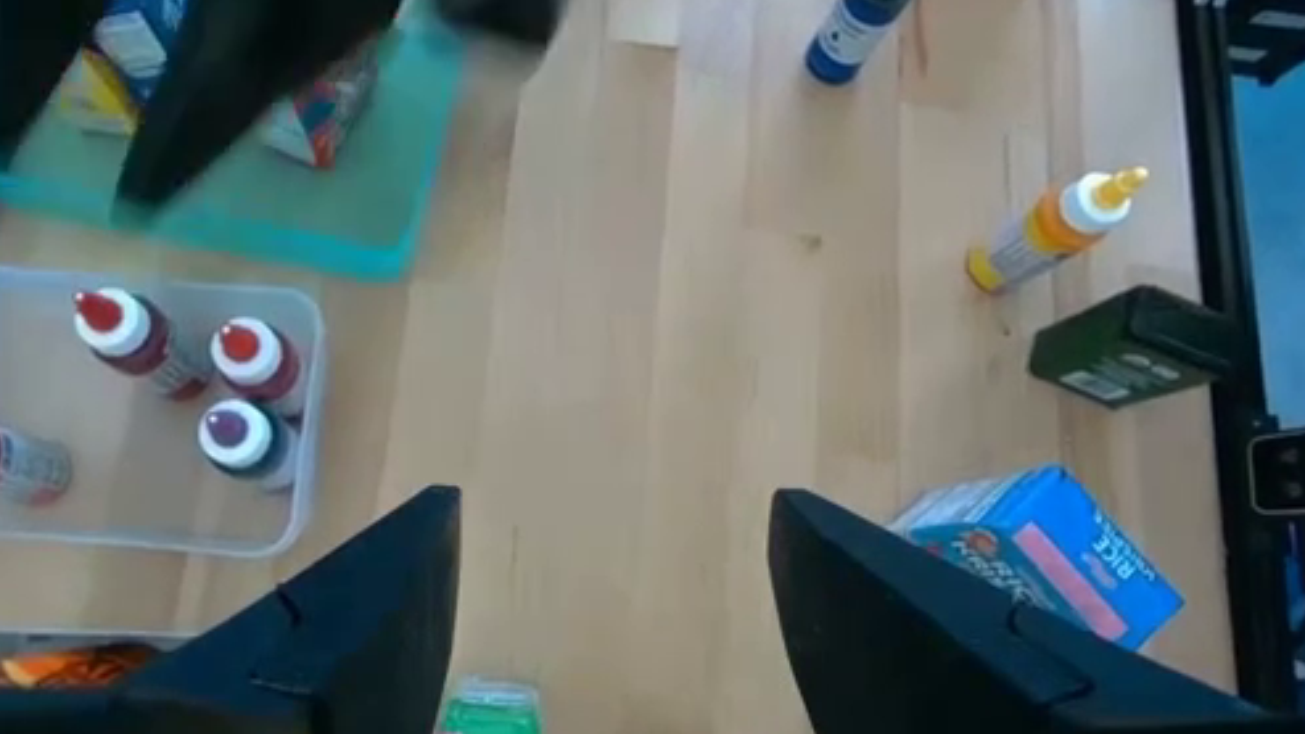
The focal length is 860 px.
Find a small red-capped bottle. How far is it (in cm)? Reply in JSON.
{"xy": [122, 326], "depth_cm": 37.2}
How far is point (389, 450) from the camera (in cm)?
46.0
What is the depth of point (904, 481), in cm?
47.3
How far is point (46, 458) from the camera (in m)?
0.427
